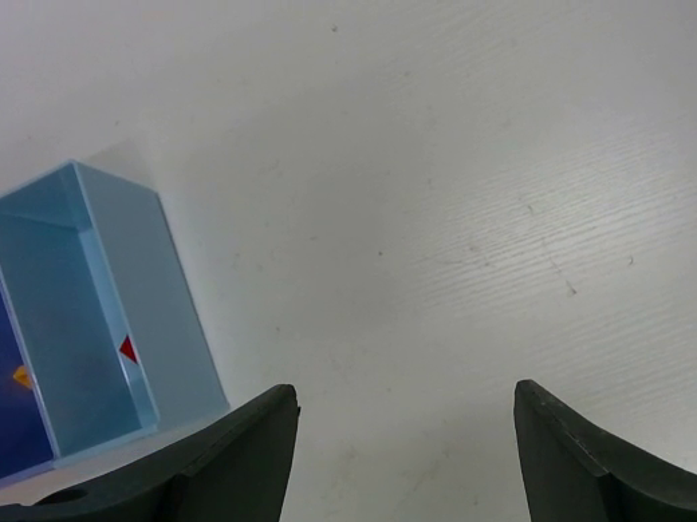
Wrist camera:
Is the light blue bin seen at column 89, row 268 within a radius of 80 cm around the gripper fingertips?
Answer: Yes
